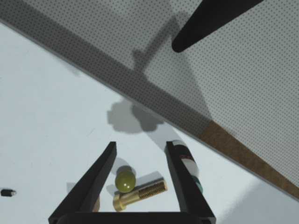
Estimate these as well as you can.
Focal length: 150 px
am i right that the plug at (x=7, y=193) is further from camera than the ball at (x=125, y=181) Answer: yes
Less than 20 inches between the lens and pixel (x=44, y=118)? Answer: yes
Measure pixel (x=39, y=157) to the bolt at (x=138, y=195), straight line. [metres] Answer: ~0.206 metres
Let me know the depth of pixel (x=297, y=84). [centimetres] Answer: ~101.1 centimetres
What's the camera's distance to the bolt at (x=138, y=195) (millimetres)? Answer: ~292 millimetres
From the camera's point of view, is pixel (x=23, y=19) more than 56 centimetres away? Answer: yes
